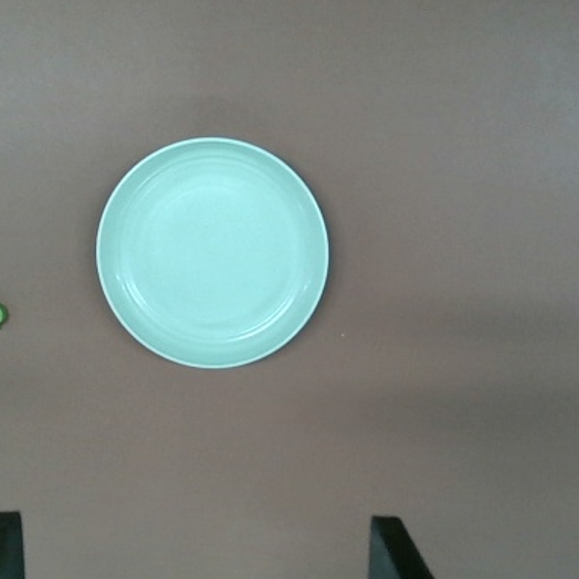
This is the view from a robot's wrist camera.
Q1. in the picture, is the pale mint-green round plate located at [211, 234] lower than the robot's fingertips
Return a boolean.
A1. false

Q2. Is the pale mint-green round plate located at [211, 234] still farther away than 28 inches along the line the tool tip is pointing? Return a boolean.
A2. false

